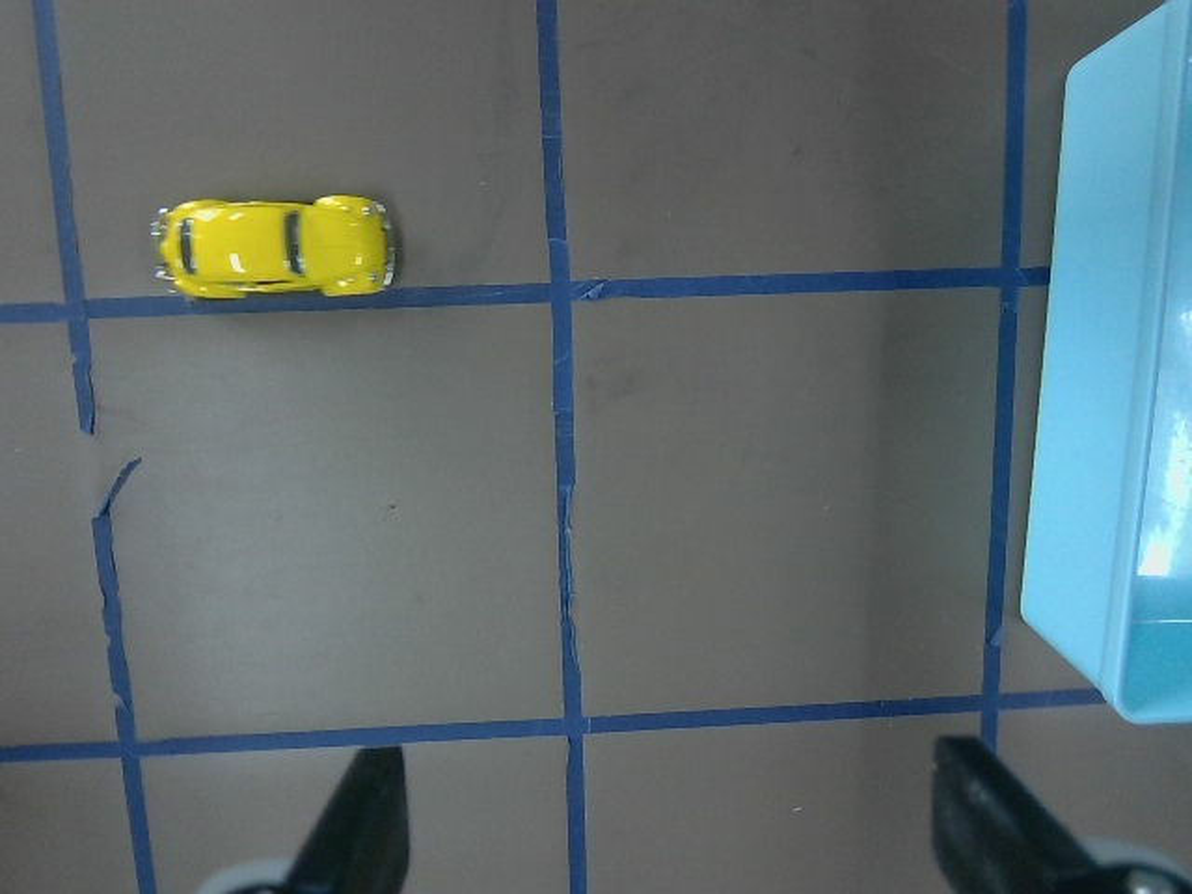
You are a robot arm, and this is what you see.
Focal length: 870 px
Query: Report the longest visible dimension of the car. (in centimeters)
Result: 11.6
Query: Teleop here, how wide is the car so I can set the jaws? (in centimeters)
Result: 4.2
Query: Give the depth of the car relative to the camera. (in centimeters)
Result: 40.9
